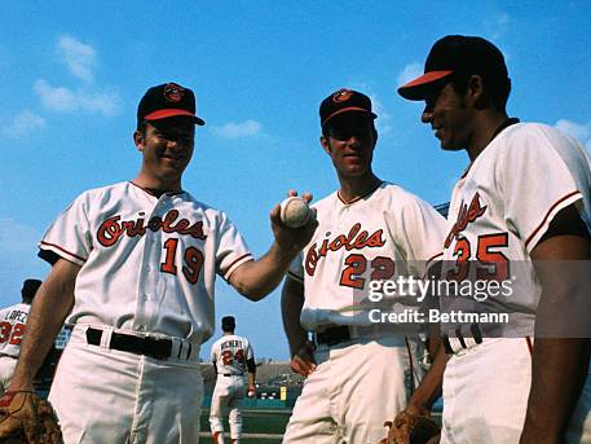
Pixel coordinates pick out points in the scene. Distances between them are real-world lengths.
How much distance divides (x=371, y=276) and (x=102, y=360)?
154cm

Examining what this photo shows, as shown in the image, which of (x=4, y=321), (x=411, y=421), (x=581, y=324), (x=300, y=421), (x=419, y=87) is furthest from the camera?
(x=4, y=321)

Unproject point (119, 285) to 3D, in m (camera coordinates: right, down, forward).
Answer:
(-0.86, 0.31, 2.86)

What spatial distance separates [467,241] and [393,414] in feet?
4.57

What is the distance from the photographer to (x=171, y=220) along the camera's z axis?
3.13 metres

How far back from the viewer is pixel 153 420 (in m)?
2.65

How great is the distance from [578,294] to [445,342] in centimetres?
70

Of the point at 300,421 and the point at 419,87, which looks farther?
the point at 300,421

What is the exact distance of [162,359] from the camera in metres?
2.77

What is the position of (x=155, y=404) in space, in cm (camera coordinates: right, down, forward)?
(-64, 83, 268)

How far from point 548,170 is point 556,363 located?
1.84ft

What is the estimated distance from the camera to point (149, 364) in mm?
2707

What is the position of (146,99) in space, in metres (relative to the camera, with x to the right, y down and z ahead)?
(-0.83, -0.69, 3.26)

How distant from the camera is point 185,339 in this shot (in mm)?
2893

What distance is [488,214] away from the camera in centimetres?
196

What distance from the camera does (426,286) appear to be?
3394 millimetres

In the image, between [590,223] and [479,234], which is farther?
[479,234]

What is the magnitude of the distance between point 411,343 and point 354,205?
928mm

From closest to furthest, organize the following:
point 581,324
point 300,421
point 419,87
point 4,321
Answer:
point 581,324
point 419,87
point 300,421
point 4,321

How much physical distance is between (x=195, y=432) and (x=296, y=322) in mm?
1294

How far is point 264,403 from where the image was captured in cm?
3871

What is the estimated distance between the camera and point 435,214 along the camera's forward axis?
3581 millimetres
